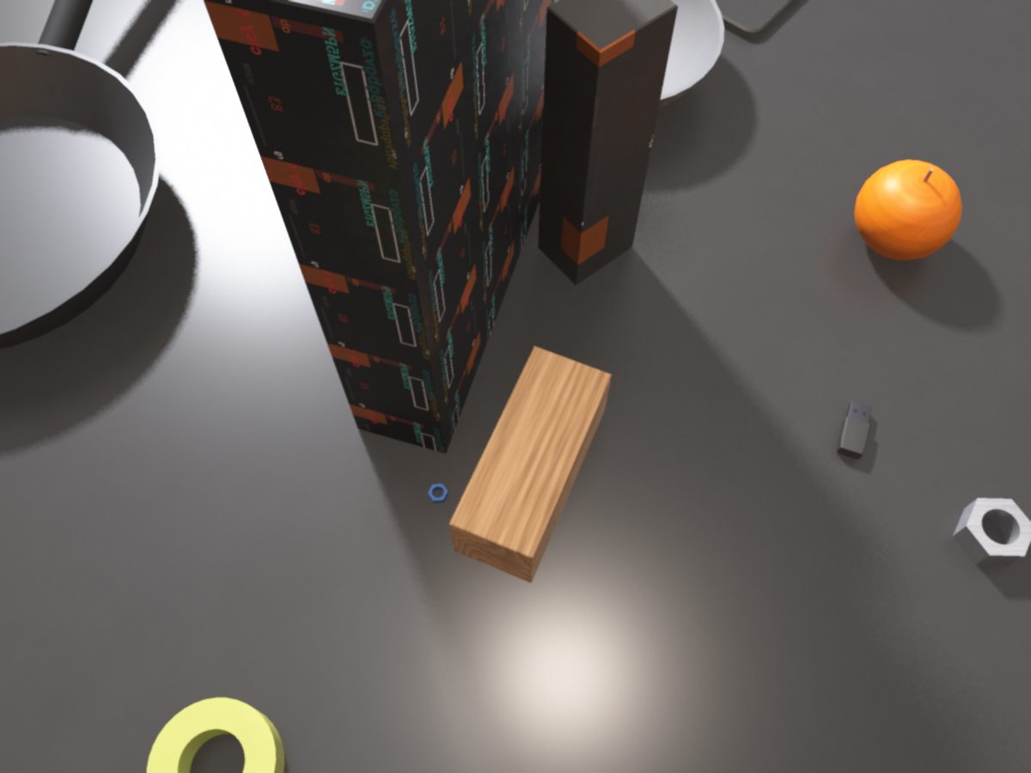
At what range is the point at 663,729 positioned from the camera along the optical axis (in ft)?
1.53

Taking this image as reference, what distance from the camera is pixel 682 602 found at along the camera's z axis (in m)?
0.50

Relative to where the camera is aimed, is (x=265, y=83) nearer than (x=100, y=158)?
Yes

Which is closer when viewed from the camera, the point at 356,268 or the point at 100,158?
the point at 356,268

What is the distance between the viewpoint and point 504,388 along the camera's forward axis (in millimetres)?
556

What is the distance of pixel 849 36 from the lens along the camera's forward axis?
27.24 inches

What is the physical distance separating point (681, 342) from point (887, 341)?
0.13m

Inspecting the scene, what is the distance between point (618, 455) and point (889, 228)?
21.7cm

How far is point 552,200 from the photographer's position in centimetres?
54.5

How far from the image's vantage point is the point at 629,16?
0.43 m

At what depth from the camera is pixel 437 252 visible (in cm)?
39.7

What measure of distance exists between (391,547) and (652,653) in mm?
151

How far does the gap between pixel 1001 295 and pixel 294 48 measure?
48.6 centimetres

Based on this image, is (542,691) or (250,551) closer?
(542,691)

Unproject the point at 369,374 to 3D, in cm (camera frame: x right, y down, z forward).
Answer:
(-7.4, -0.6, 47.1)

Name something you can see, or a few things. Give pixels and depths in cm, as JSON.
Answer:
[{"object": "nut", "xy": [1005, 520], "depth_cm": 50.9}, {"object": "box", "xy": [599, 125], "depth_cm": 46.6}]

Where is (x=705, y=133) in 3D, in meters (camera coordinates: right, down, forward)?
(0.133, -0.177, 0.648)

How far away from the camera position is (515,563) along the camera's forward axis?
1.577ft
